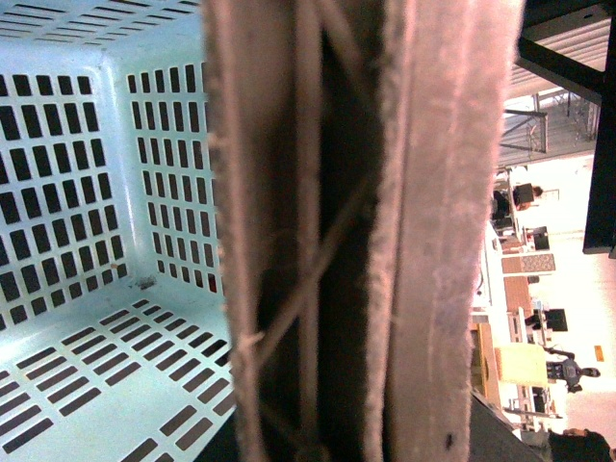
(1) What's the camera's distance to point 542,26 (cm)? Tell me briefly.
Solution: The camera sees point 542,26 at a depth of 61.1cm.
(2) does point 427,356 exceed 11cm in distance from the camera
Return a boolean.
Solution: false
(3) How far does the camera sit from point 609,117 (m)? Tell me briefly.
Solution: The range from the camera to point 609,117 is 0.515m.
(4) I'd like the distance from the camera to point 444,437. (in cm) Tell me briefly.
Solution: Point 444,437 is at a depth of 5.9cm.
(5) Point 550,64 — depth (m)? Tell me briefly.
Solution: Along the camera's viewing axis, point 550,64 is 0.574m out.
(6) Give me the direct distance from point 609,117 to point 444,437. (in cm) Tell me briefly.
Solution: As the crow flies, point 609,117 to point 444,437 is 62.8cm.
